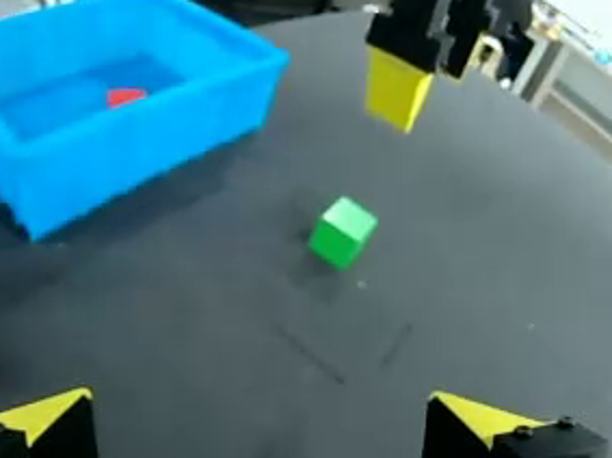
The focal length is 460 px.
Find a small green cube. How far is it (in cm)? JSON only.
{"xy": [349, 225], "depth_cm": 28.5}
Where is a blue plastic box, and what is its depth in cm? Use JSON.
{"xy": [31, 78], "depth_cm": 33.6}
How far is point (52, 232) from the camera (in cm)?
25.8
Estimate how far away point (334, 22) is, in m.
0.650
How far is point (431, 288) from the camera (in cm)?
30.7
